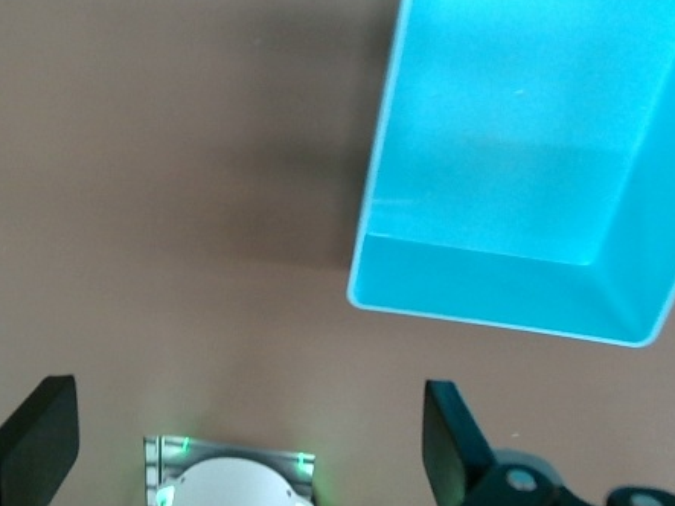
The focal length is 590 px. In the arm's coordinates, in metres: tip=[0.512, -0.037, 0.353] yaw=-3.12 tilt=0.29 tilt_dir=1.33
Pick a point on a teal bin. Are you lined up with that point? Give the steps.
Teal bin: pixel (581, 80)
Spot straight below the gripper: (309, 88)
Offset right in the image ≈ 0.218 m
Offset up in the image ≈ 0.009 m
Image right, in the arm's axes = (cos(yaw), sin(yaw)) = (cos(-3.12), sin(-3.12)) = (-1.000, -0.022)
Image up, in the arm's axes = (-sin(yaw), cos(yaw)) = (0.022, -1.000)
Move = offset right × image right + offset up × image up = 0.218 × (-1.000, -0.022) + 0.009 × (0.022, -1.000) = (-0.218, -0.014) m
Target = tip + move = (0.512, -0.037) + (-0.218, -0.014) = (0.294, -0.051) m
Distance to move = √((-0.218)² + (-0.014)²) = 0.218 m
Lined up (within 0.02 m)? 0.218 ≥ 0.02, so no
